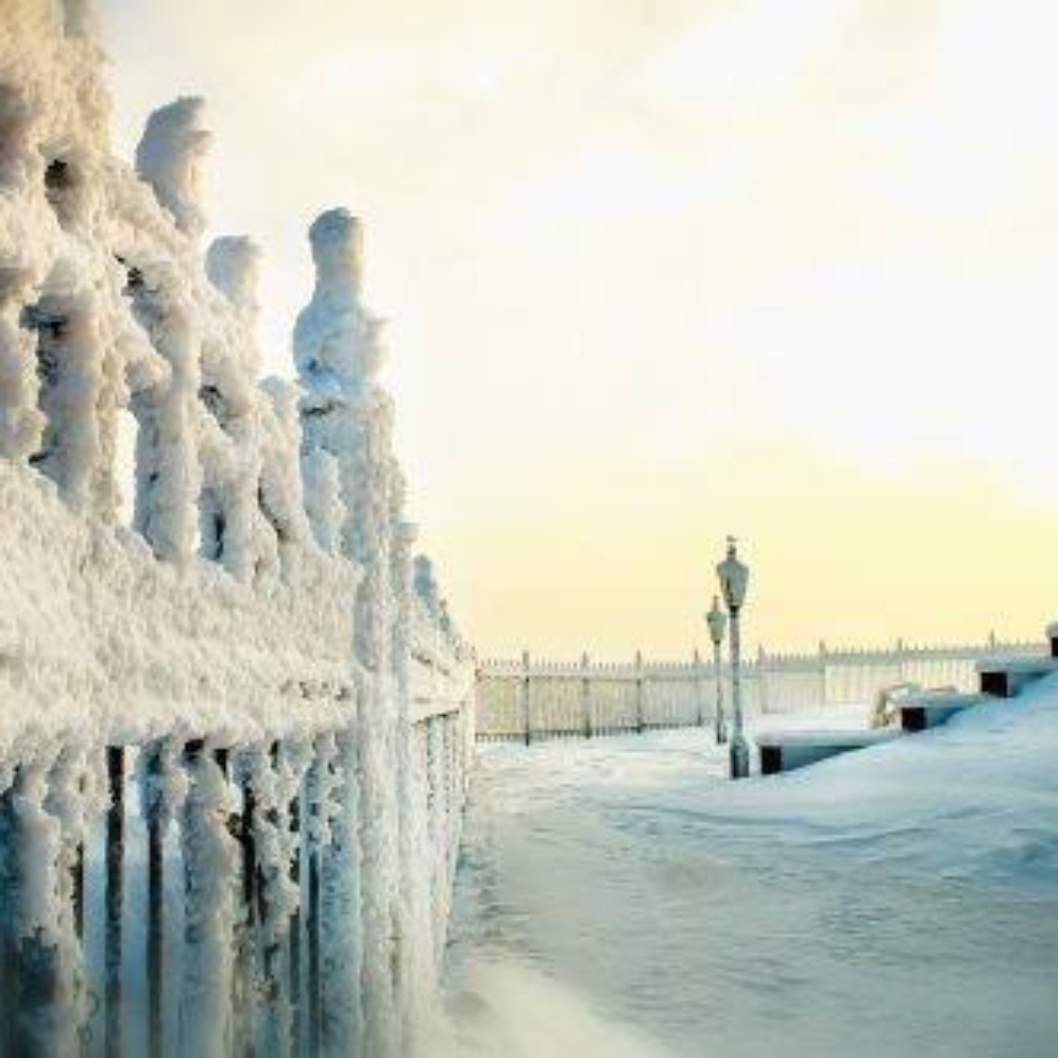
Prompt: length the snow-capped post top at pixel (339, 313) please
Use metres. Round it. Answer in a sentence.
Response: Based on the photo, the length of the snow-capped post top at pixel (339, 313) is estimated at 0.3 m.

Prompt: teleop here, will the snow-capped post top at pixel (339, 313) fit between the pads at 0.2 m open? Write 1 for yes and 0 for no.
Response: 1

